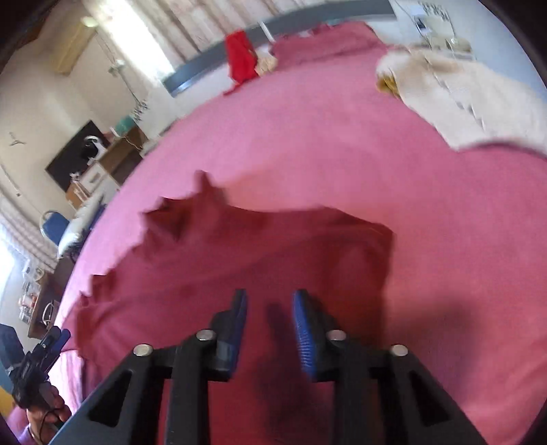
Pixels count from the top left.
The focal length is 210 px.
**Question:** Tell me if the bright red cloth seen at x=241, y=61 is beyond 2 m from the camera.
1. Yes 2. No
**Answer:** 2. No

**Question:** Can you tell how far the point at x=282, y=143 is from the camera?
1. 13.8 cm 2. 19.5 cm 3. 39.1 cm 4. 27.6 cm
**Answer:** 4. 27.6 cm

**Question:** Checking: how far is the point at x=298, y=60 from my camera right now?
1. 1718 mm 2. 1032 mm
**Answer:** 2. 1032 mm

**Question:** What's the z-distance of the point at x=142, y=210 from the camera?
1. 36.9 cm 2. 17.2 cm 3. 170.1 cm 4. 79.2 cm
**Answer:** 1. 36.9 cm

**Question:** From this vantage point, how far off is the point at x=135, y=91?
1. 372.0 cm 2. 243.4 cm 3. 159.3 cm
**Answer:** 3. 159.3 cm

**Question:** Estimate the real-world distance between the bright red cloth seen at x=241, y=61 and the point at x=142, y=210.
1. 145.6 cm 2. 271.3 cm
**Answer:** 1. 145.6 cm

